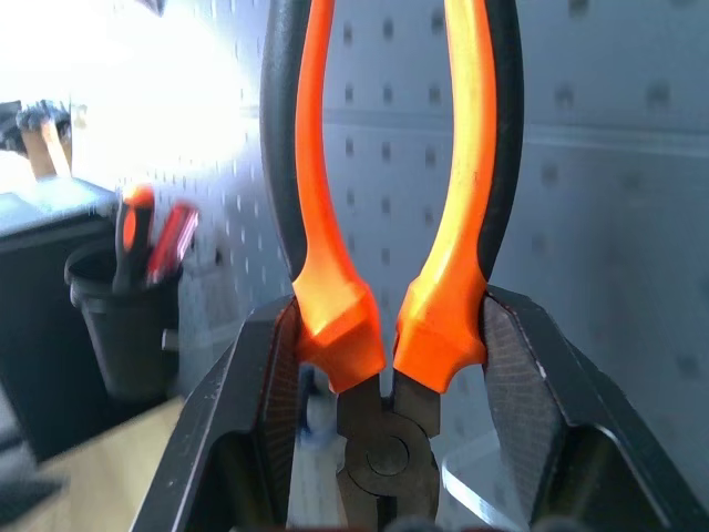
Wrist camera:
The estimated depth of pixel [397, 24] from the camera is 16.8 cm.
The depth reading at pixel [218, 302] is 40.1 cm.
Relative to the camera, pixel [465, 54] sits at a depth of 7.9 cm.
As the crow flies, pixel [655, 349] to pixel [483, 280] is 8.5 cm.
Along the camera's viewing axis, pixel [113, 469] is 50.4 cm out.
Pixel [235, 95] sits 27.7 cm from the camera.
